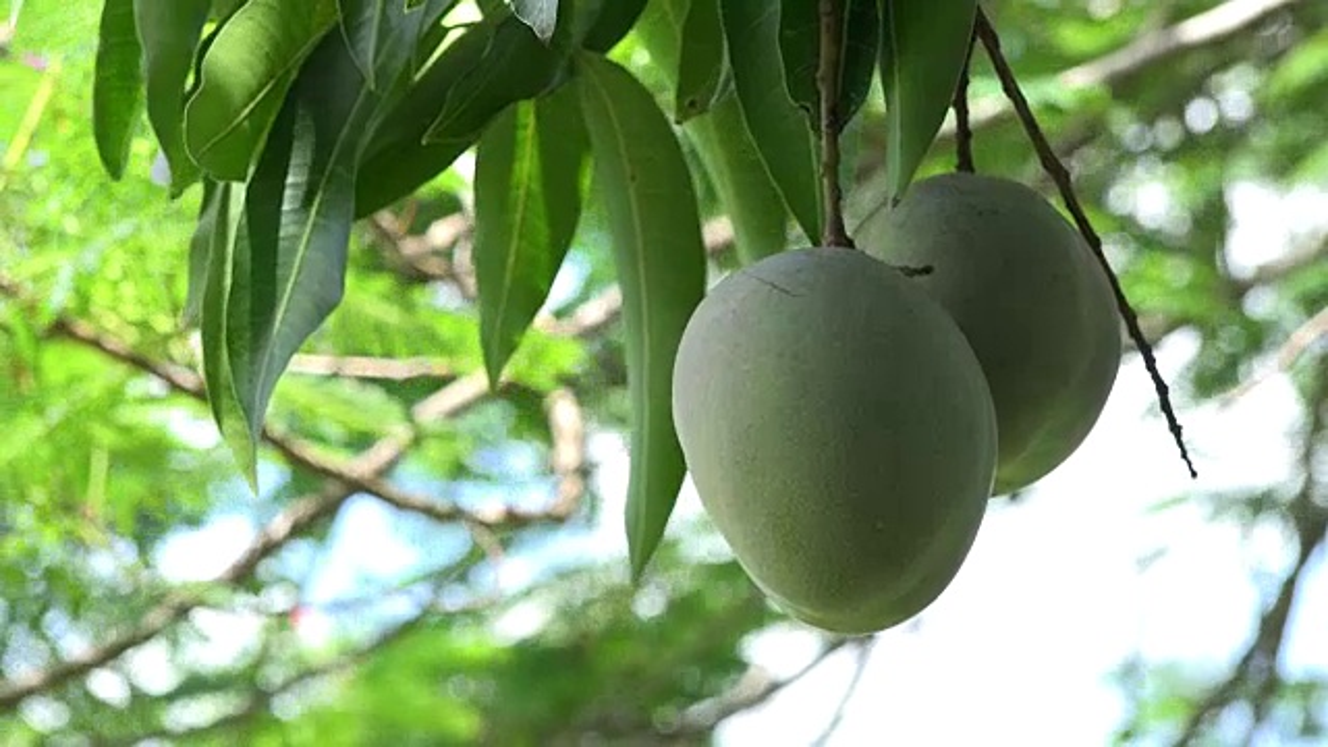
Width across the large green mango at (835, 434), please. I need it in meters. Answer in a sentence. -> To fit around the large green mango at (835, 434), the fingers should spread 0.082 m.
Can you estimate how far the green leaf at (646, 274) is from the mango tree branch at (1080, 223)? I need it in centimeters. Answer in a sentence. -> The Euclidean distance from the mango tree branch at (1080, 223) to the green leaf at (646, 274) measures 14.8 cm.
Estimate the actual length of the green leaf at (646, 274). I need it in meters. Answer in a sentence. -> The length of the green leaf at (646, 274) is about 0.164 m.
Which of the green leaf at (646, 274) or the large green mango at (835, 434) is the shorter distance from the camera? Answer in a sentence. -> Between the green leaf at (646, 274) and the large green mango at (835, 434), the one more in the foreground is the large green mango.
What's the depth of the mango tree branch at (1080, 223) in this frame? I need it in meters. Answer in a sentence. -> The mango tree branch at (1080, 223) is at a depth of 1.022 m.
